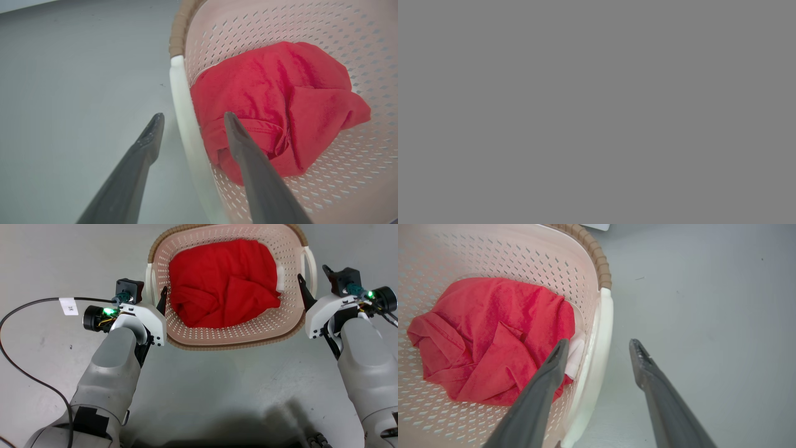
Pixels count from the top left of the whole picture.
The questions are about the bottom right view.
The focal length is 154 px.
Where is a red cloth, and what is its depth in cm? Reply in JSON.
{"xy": [492, 318], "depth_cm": 21.1}
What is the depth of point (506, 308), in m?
0.220
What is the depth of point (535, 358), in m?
0.206
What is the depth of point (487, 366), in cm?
19.8
